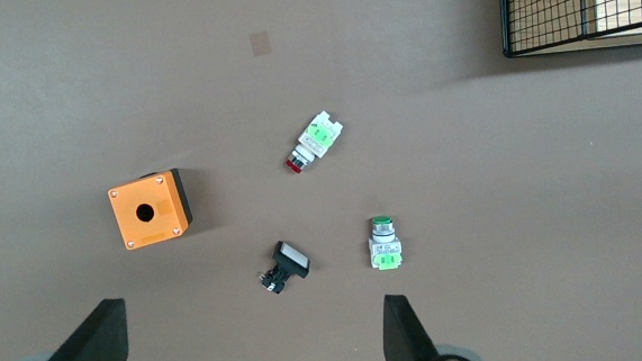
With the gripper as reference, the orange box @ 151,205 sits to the left.
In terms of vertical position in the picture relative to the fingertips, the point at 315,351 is further down.
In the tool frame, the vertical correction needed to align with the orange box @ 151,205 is 0.043 metres down.
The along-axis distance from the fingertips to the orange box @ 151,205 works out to 0.349 metres.
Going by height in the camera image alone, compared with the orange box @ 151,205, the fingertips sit lower.
